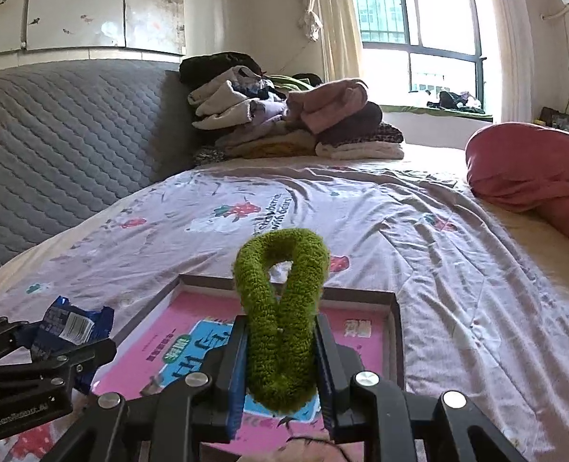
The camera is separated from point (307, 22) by 220.2 centimetres.
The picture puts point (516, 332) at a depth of 25.7 centimetres.
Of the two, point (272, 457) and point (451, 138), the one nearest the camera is point (272, 457).
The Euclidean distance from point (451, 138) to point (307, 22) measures 175.4 centimetres.
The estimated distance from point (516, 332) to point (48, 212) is 108.2 centimetres.
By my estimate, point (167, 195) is 82.7 centimetres from the camera.
